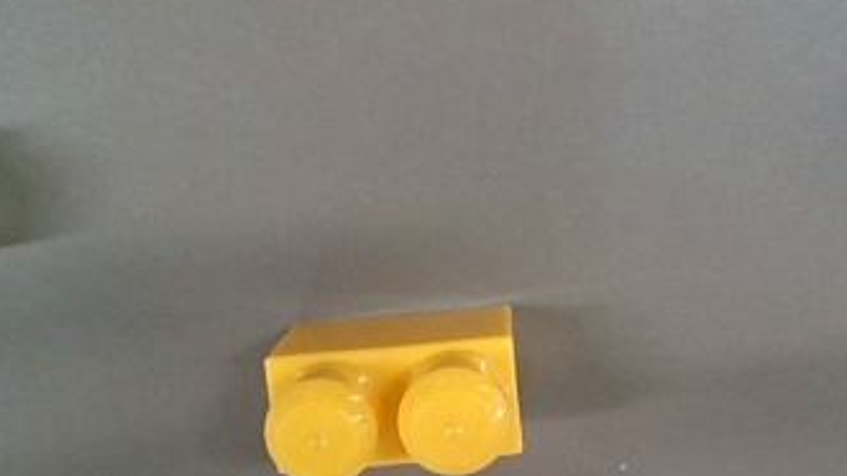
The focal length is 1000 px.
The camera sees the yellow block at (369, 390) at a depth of 243 mm.
